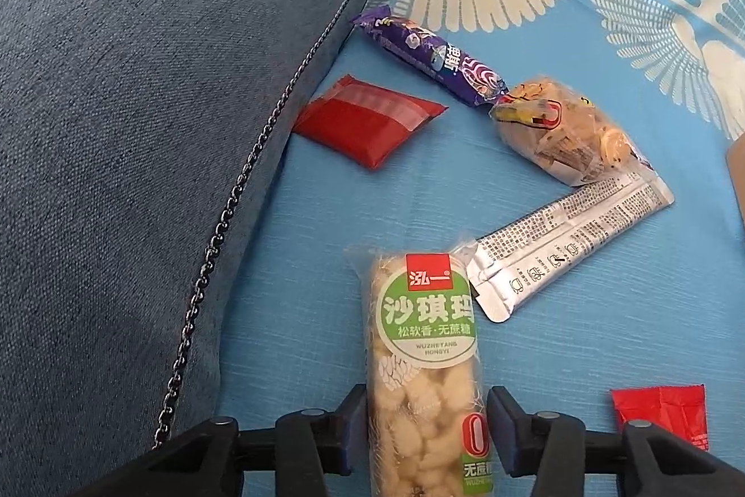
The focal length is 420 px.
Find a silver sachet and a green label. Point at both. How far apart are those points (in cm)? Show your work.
Silver sachet: pixel (570, 249), depth ≈ 20.8 cm
Green label: pixel (428, 315), depth ≈ 14.6 cm
Gap across the image ≈ 7.8 cm
Depth gap = 20.8 − 14.6 = 6.2 cm
Total distance = √(gap across the image² + depth gap²) = √(7.8² + 6.2²) = 10.0 cm
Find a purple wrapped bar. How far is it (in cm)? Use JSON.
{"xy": [428, 56], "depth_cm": 23.0}
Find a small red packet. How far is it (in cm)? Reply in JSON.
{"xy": [366, 121], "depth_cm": 21.9}
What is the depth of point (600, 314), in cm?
20.5
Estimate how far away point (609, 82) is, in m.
0.285
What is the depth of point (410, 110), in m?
0.219
